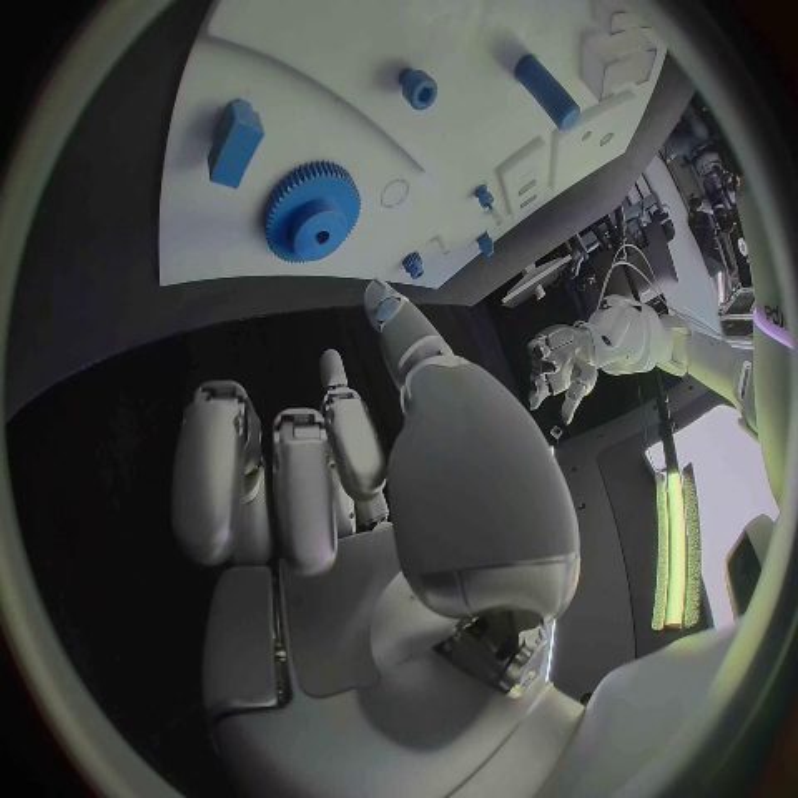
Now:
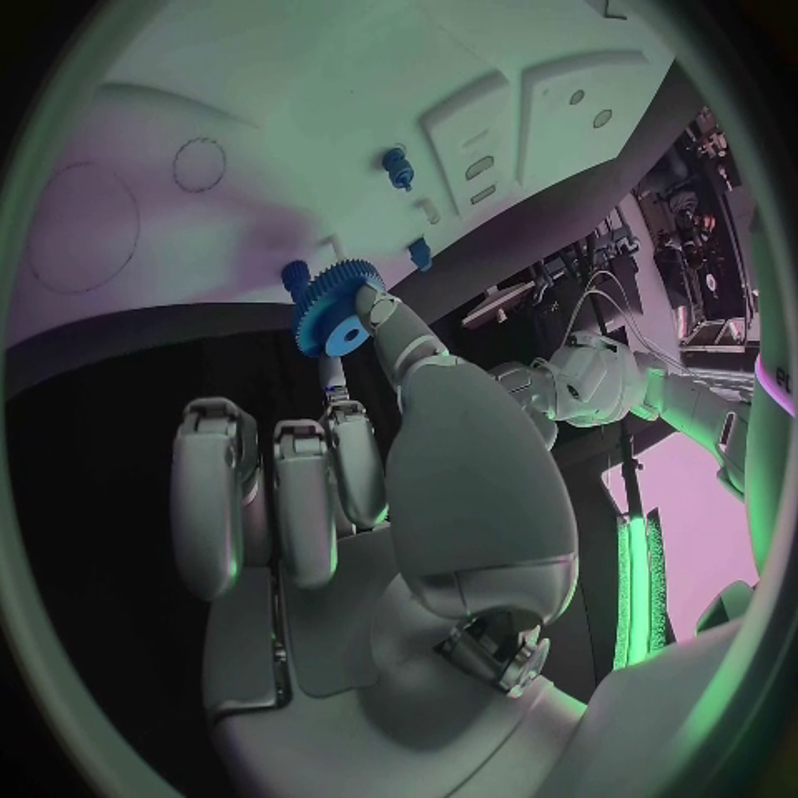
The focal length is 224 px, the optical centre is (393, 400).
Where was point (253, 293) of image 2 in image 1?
[381, 273]
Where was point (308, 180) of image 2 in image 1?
[437, 204]
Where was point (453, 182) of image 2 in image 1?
[510, 197]
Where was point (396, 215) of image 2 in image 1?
[474, 220]
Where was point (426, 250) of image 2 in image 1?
[489, 241]
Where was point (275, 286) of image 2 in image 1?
[395, 269]
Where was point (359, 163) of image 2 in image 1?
[461, 195]
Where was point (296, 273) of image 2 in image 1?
[415, 260]
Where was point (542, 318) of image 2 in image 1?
[581, 291]
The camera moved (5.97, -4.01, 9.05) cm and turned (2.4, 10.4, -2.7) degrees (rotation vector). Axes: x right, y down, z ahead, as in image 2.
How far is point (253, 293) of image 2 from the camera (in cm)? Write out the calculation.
Match in image 1: (381, 273)
Lens distortion: too large to triangulate
Depth ~ 15.0 cm
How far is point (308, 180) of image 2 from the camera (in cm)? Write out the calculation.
Match in image 1: (437, 204)
Lens distortion: too large to triangulate
Depth ~ 9.2 cm
